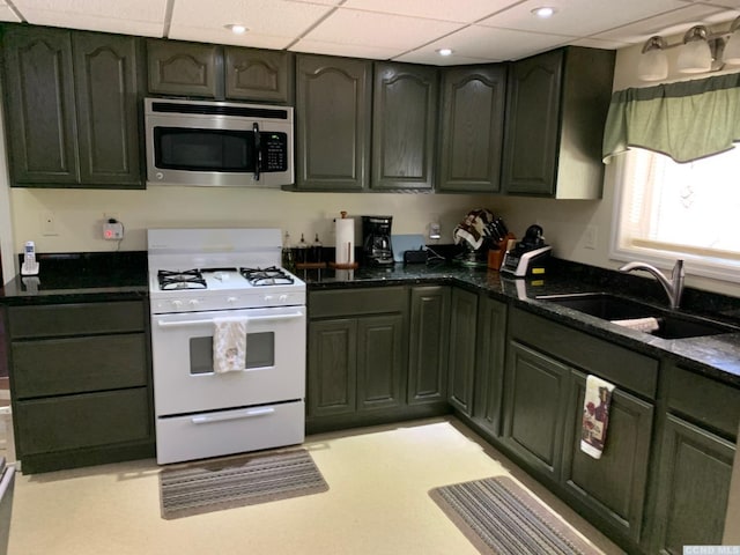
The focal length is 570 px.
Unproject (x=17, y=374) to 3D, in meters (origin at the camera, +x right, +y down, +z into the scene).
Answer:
(-1.62, 0.44, 2.63)

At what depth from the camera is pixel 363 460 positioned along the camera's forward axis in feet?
9.80

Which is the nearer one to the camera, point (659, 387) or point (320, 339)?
point (659, 387)

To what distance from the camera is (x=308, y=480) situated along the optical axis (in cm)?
278

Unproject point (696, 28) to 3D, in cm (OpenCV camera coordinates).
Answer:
(133, -101, 234)

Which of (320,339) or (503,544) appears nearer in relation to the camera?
(503,544)

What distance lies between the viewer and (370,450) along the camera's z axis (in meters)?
3.10

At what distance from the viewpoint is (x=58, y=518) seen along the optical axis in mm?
2436

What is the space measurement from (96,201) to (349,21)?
1727 mm

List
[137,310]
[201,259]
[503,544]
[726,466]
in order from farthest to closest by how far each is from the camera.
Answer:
[201,259], [137,310], [503,544], [726,466]

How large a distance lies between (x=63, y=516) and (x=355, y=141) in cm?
236

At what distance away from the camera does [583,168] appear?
3.07 m

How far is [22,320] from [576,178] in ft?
9.22

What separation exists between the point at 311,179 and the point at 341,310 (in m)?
0.77

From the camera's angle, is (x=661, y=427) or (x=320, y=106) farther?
(x=320, y=106)

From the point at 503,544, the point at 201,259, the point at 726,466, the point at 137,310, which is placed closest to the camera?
the point at 726,466

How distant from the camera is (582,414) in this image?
7.94 ft

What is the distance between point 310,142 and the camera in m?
3.24

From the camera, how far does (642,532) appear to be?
2.15m

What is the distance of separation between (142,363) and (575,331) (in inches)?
79.7

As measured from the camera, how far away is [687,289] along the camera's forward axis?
2.66m

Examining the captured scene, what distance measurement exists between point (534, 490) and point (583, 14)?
2.13 m

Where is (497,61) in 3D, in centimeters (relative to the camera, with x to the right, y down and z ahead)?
(74, -125, 332)
